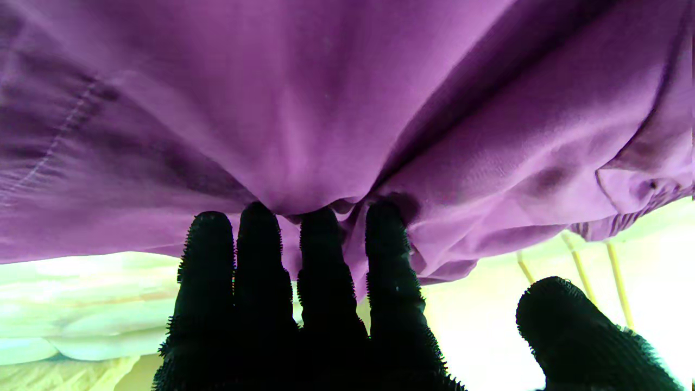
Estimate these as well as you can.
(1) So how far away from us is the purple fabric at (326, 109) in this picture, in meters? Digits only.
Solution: 0.090
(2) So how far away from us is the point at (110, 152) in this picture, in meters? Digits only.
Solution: 0.095
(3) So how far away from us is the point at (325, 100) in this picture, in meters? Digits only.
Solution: 0.087
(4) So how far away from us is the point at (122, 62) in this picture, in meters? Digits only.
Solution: 0.073
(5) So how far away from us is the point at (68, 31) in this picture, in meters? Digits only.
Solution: 0.065
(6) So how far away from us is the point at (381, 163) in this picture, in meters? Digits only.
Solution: 0.109
